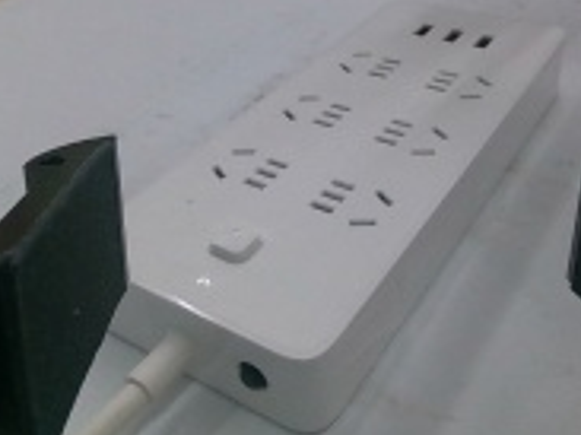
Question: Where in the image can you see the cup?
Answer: I'd need a view that shows the cup, and this one doesn't.

Question: Can you see the power strip? Yes or no?
Answer: Yes

